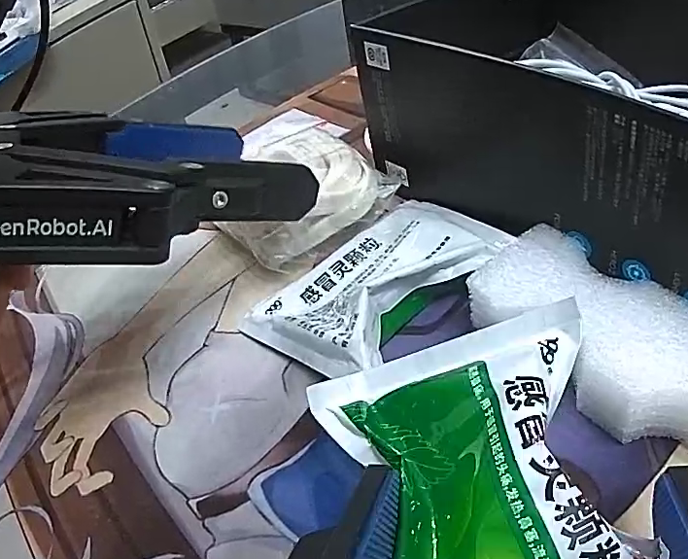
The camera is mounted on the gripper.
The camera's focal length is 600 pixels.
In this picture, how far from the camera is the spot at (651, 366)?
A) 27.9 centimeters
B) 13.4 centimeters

B) 13.4 centimeters

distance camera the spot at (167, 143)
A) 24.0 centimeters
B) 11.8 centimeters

A) 24.0 centimeters

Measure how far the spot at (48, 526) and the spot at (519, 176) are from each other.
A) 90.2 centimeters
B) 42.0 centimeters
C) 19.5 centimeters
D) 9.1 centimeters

C) 19.5 centimeters

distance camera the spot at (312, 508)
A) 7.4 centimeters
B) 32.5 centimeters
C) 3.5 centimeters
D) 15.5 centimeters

D) 15.5 centimeters

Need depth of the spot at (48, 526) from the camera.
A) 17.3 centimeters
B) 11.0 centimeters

A) 17.3 centimeters

